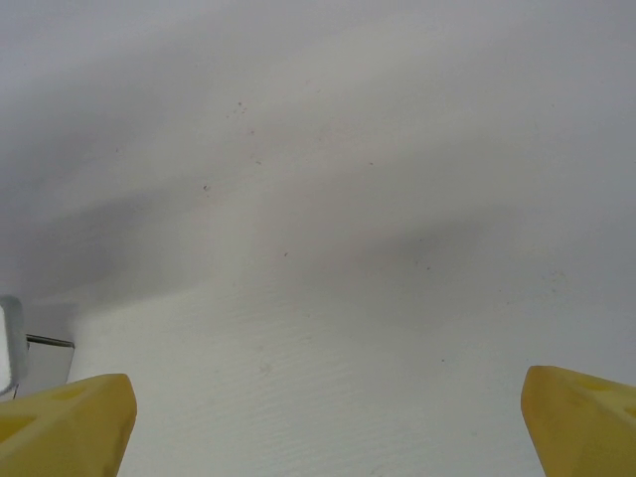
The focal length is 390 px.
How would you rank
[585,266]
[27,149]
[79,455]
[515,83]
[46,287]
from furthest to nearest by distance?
[27,149] > [46,287] > [515,83] > [585,266] > [79,455]

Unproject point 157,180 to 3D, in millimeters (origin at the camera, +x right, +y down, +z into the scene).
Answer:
(-124, -45, 296)

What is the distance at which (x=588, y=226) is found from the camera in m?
0.218

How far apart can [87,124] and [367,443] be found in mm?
332

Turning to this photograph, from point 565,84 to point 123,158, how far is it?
1.067 feet

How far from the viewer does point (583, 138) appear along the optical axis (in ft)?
0.770

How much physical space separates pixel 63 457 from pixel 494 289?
0.682 feet

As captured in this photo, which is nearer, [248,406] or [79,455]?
[79,455]

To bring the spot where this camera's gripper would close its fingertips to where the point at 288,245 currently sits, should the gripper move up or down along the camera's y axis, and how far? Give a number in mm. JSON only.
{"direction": "up", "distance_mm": 31}

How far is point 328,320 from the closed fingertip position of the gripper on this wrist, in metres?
0.141

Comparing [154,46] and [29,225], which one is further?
[154,46]

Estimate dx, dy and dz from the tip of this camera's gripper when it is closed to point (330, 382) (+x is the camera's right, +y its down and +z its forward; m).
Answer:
(0.005, 0.047, 0.128)

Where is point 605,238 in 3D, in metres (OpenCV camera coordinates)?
(0.159, 0.000, 0.214)

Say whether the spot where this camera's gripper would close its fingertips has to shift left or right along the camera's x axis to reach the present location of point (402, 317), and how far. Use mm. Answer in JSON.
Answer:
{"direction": "right", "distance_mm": 47}

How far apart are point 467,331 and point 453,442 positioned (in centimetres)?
5.8

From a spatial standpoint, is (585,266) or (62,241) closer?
(585,266)

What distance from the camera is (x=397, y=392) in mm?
213

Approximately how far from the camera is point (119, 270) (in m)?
0.277

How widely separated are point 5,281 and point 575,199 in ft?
1.324

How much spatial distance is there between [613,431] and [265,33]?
0.340m

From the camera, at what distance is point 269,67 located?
308mm

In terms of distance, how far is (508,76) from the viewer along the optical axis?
260 mm

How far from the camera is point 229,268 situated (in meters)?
0.259

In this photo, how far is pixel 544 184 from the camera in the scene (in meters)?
0.231

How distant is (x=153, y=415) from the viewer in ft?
0.778

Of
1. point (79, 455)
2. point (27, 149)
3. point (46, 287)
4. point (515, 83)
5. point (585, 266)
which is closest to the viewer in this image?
point (79, 455)

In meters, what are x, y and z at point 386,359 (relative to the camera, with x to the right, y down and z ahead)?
(0.037, 0.068, 0.219)
